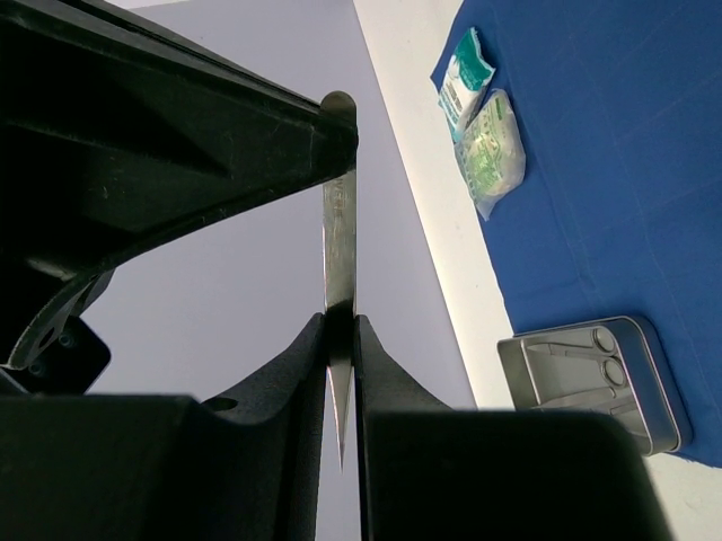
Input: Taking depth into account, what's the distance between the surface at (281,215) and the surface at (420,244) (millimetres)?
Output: About 233 millimetres.
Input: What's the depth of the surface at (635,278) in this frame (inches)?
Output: About 11.6 inches.
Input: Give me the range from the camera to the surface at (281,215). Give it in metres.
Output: About 0.722 metres.
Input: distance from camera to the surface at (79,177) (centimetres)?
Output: About 10.7 centimetres.
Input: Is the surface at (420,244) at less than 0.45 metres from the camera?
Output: No.
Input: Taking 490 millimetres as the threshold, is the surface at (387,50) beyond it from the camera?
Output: Yes.
